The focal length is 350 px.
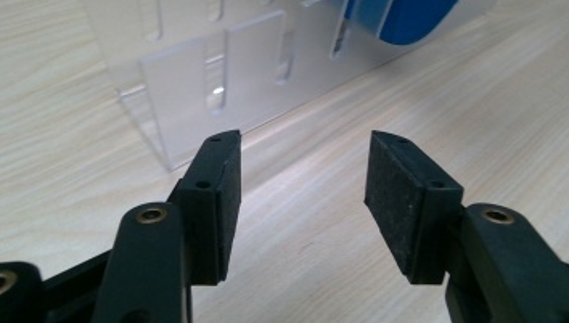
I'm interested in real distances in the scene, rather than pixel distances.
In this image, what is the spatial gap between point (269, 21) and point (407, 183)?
9.4 centimetres

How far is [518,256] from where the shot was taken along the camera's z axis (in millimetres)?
61

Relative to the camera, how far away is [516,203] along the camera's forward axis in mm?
184

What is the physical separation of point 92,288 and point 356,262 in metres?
0.12

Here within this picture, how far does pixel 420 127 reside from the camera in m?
0.21

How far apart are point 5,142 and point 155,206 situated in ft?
0.51

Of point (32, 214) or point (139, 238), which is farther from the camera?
point (32, 214)

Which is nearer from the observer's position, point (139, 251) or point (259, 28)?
point (139, 251)

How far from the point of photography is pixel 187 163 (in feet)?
0.59

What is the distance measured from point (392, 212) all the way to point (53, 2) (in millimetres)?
286

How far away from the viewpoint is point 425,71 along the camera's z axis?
243 mm

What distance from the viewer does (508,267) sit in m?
0.06

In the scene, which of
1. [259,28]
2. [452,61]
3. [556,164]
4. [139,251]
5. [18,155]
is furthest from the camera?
[452,61]

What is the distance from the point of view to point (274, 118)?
201 mm

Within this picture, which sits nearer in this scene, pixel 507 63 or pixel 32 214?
pixel 32 214

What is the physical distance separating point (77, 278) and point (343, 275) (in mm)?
112

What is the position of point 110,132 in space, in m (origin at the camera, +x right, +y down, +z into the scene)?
(-0.094, -0.016, 0.188)

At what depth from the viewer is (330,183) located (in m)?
0.18

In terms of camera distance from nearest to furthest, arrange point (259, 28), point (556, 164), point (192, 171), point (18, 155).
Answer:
1. point (192, 171)
2. point (259, 28)
3. point (18, 155)
4. point (556, 164)

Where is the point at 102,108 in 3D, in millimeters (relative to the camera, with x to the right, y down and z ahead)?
(-104, -30, 198)

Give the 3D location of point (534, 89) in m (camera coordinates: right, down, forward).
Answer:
(0.174, -0.051, 0.242)

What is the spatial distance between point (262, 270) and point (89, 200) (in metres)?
0.09

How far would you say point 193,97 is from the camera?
14.7 centimetres
